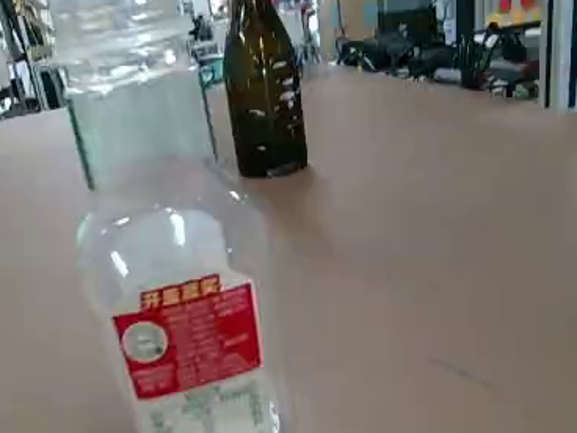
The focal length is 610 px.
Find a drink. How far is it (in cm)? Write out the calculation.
Position in the image: (261, 58)
Endpoints: (226, 40), (286, 33)
Size in the image = √((286 - 226)² + (40 - 33)²) = 60 px
Actual size ≈ 6.7 cm
Distance from the camera = focal length × actual size / size in the image = 610 × 6.7 / 60 = 68.1 cm
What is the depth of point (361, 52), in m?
1.507
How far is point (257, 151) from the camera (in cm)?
70.4
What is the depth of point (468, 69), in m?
1.040
